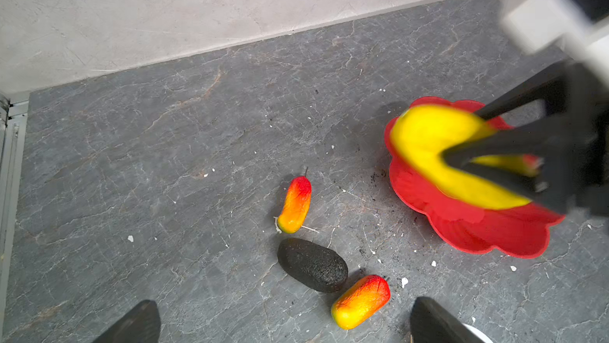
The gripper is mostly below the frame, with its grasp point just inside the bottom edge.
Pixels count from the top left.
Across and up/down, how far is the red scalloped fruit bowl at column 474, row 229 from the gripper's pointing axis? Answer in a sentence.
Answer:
It's 0.276 m right and 0.155 m down in the gripper's frame.
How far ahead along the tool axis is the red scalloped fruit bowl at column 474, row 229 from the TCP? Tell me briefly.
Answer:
Looks like 0.236 m.
